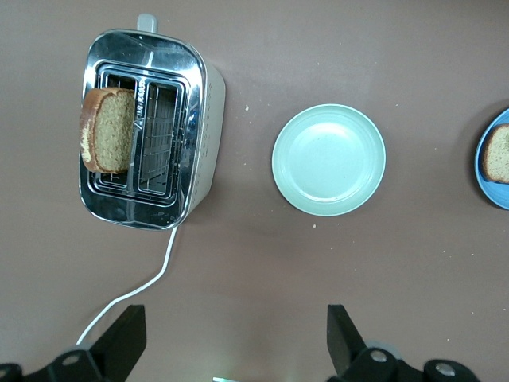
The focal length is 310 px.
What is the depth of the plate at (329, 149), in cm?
54.3
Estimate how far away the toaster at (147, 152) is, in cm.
38.8
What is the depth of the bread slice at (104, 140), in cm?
36.9
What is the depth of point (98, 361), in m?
0.110
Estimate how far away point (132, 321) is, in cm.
13.5
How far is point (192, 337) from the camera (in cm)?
66.2
